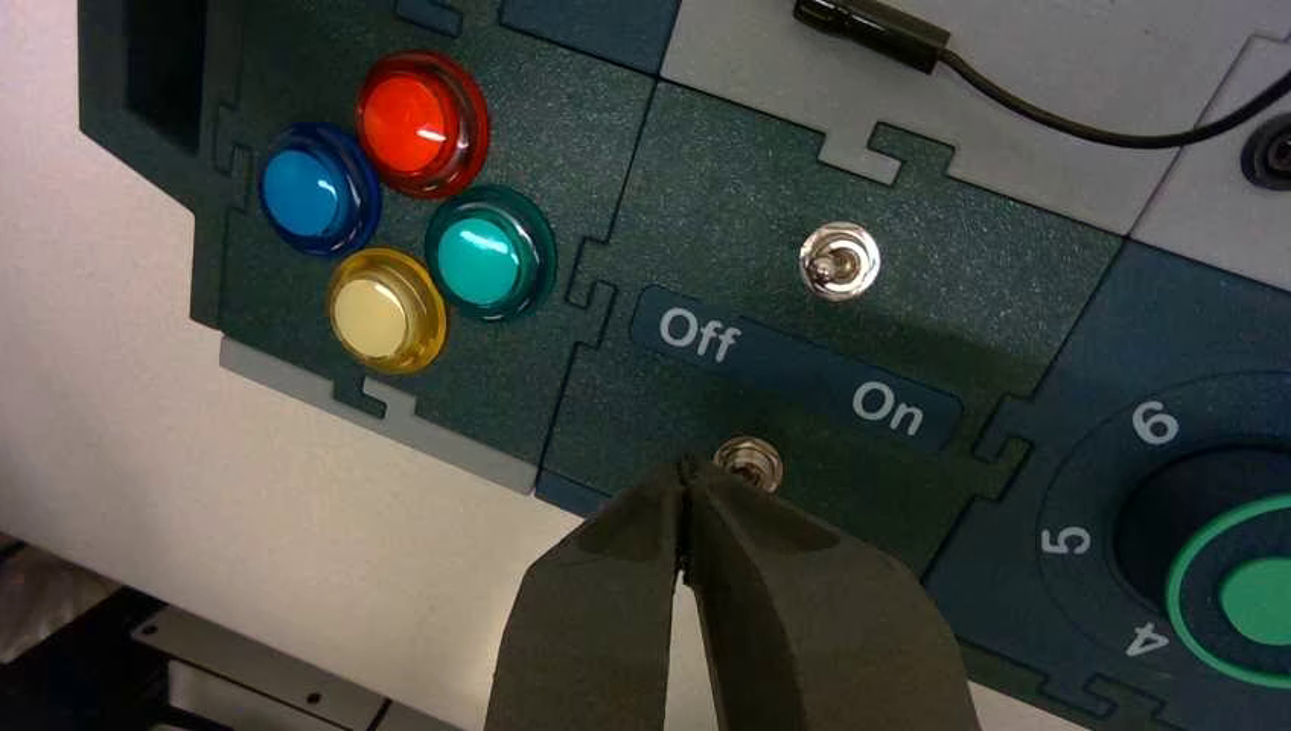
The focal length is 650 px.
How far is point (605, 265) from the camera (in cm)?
15.3
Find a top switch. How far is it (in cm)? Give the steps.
Position in the image: (838, 261)
Opposite edges: (798, 261), (880, 261)
Span in pixels = 880 − 798 = 82 px
Physical span ≈ 1.7 cm
Distance from the camera = focal length × physical span / span in pixels = 650 × 1.7 / 82 = 13.5 cm
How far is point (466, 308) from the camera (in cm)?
15.8
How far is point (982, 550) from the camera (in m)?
0.152
